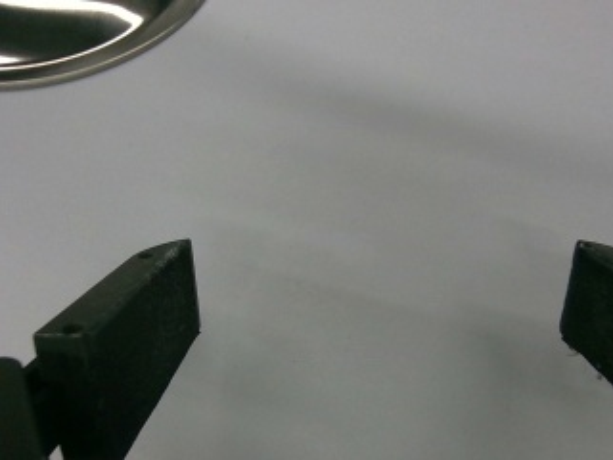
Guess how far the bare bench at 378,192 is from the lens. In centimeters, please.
Approximately 13.2 centimeters.
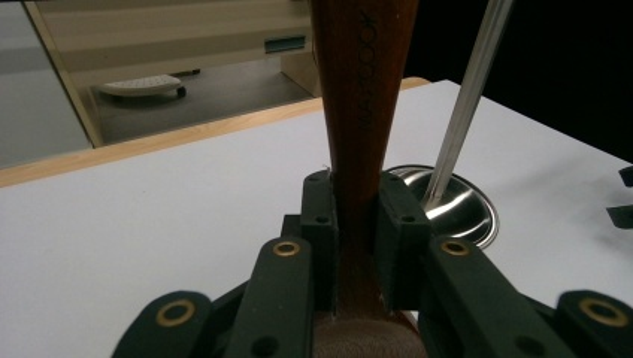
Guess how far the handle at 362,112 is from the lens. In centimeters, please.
Approximately 7.7 centimeters.
